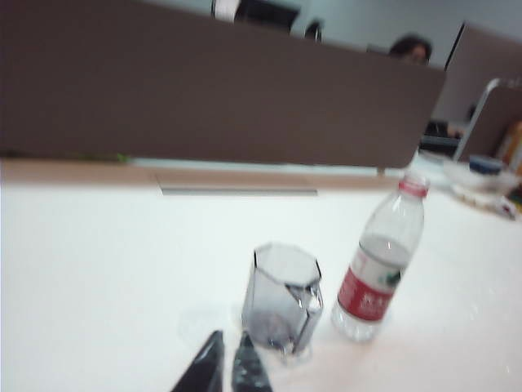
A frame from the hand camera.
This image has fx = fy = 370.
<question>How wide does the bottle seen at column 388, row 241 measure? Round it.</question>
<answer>6cm</answer>
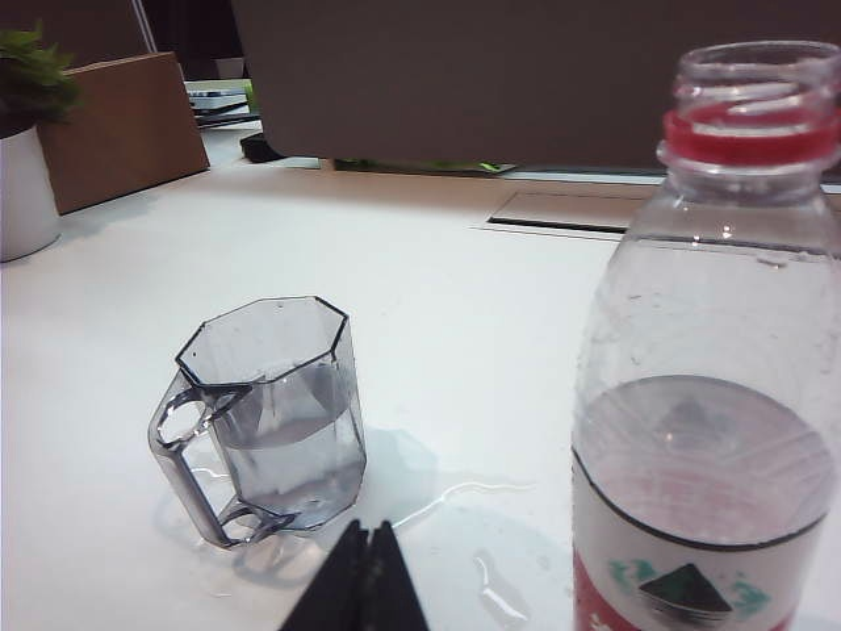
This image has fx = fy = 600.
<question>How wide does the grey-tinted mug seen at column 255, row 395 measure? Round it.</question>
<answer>10cm</answer>
